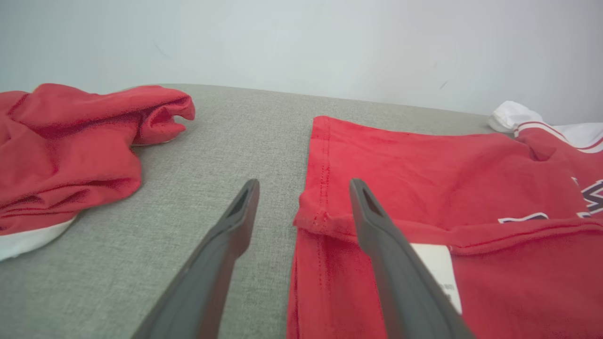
1. How far do you reckon point (299,302) is from point (515,216)?
(A) 0.17 meters (B) 0.27 meters
A
2. Tell me the distance between the camera and point (258,157).
(A) 0.02 meters (B) 0.10 meters (C) 0.21 meters (D) 0.05 meters
C
3. I want to know how far point (194,58) is from the camera.
(A) 0.90 meters (B) 0.46 meters
B
4. Point (194,58) and point (152,71): distance?
(A) 0.05 meters (B) 0.10 meters (C) 0.44 meters (D) 0.21 meters
B
5. From the camera's point of view, which is nearer: point (370,66) or point (515,216)?
(A) point (370,66) (B) point (515,216)
B
6. Range to point (152,71)?
(A) 0.24 meters (B) 1.95 meters (C) 0.96 meters (D) 0.48 meters
D
